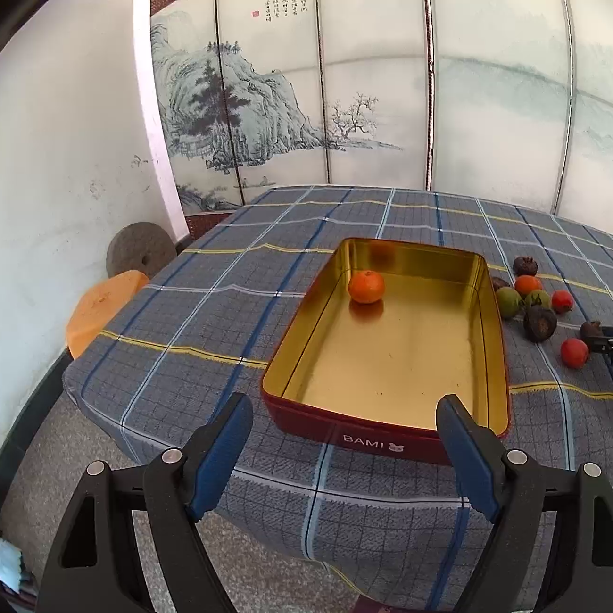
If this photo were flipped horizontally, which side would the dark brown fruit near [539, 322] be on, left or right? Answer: Left
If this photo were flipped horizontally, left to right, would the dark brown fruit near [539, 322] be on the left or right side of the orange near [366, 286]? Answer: Left
